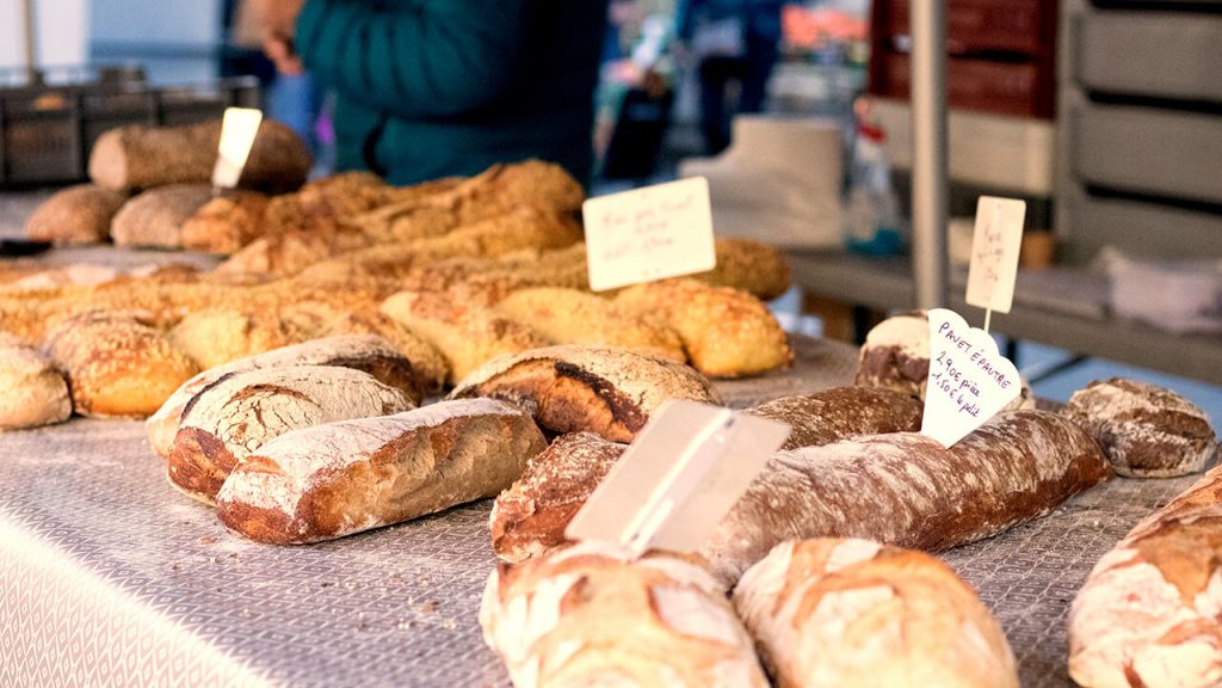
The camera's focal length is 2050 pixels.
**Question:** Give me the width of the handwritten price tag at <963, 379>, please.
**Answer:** 0.09 meters

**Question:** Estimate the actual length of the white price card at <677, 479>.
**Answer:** 0.14 meters

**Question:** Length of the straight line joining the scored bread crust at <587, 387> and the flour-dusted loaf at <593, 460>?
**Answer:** 0.26 meters

